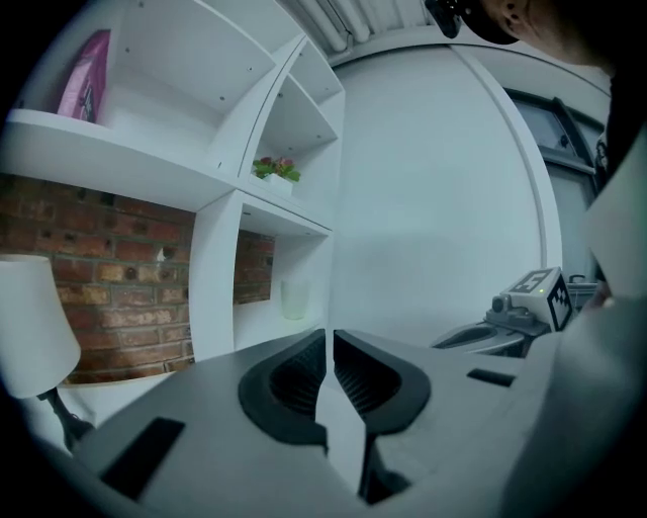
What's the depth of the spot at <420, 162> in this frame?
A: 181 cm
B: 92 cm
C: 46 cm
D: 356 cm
C: 46 cm
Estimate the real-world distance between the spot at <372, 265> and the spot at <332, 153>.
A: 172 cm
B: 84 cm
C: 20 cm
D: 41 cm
D: 41 cm
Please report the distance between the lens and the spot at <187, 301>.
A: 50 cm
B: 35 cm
B: 35 cm
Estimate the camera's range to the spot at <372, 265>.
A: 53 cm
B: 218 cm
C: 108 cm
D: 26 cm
A: 53 cm
